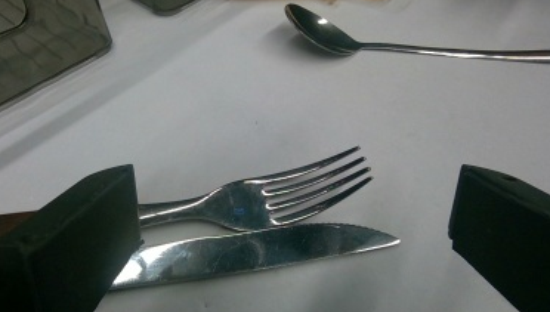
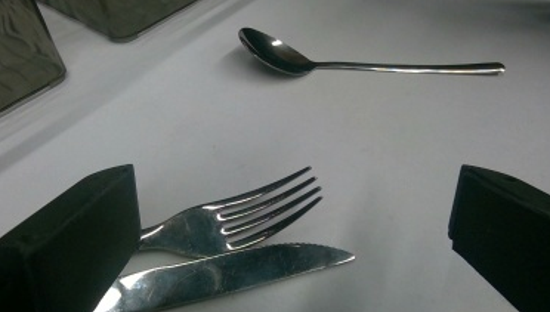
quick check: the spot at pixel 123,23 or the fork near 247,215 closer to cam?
the fork near 247,215
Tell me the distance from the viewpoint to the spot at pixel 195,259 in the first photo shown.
11.7 cm
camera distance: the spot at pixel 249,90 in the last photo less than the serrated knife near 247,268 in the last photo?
no
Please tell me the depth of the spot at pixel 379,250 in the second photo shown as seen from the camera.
13.9 cm
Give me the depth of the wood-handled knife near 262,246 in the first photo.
12.3 cm
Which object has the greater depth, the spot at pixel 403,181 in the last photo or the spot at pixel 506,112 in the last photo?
the spot at pixel 506,112 in the last photo
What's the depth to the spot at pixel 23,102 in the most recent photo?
16.2 cm
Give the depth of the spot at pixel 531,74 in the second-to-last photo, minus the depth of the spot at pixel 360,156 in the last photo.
3.8 cm
